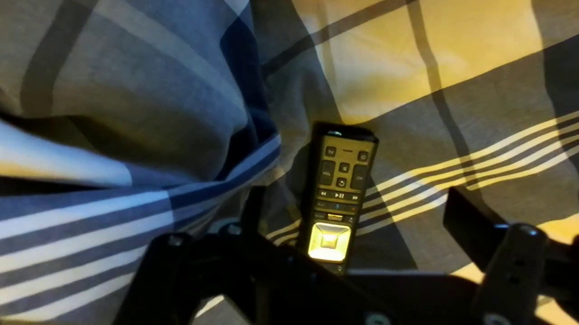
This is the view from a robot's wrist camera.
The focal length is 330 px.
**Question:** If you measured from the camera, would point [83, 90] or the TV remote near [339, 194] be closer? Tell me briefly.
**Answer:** The closer one is point [83, 90].

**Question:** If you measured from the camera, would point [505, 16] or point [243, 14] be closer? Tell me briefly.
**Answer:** The closer one is point [243, 14].

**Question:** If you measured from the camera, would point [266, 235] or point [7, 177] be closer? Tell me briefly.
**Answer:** The closer one is point [7, 177].

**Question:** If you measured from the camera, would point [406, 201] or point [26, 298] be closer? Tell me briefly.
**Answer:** The closer one is point [26, 298].

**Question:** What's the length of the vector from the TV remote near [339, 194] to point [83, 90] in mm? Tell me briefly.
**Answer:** Approximately 191 mm.

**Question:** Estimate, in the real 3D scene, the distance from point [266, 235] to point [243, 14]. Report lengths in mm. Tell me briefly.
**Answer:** 175 mm or so.

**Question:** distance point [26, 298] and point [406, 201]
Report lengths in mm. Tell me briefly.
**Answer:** I'd say 259 mm.

